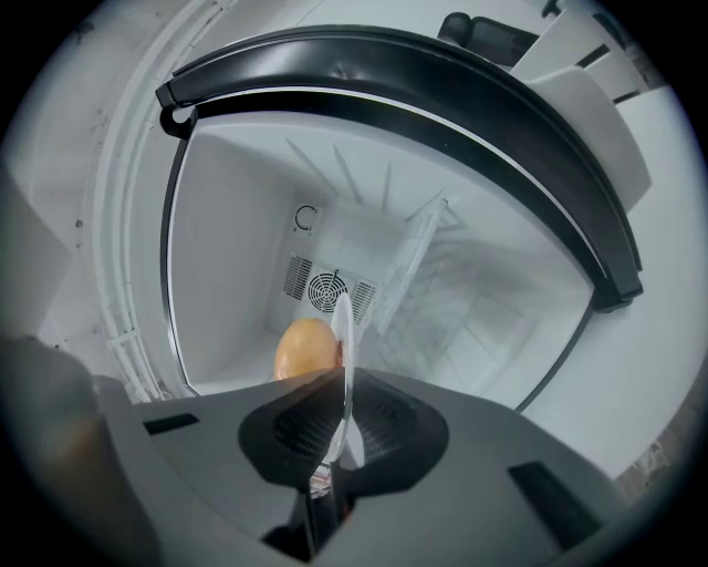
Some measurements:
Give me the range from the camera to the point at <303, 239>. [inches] 12.1 in.
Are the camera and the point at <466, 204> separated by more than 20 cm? Nope
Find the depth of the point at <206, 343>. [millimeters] Close to 214 mm.
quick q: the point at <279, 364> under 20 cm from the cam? Yep
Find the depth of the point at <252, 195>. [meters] Approximately 0.198 m.
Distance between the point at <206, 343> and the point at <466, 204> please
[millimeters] My estimate is 372 mm.
